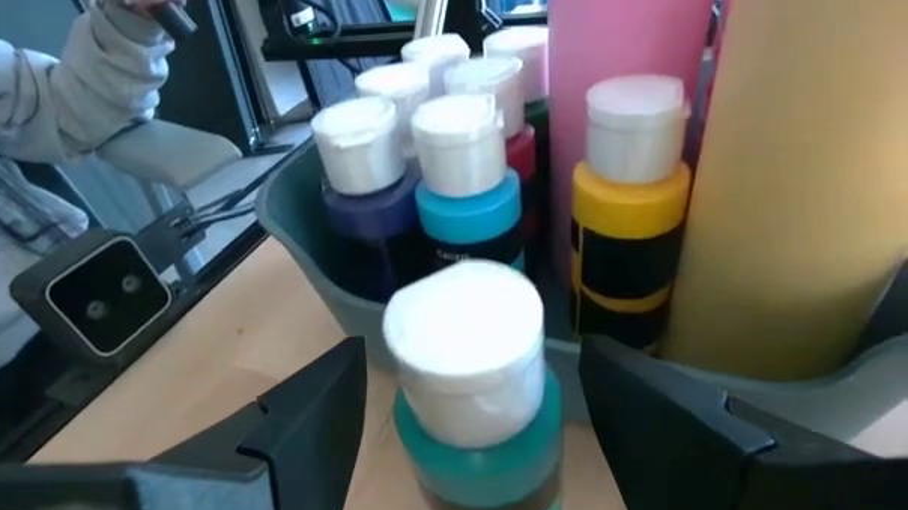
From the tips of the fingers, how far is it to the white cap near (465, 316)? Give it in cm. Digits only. 2.4
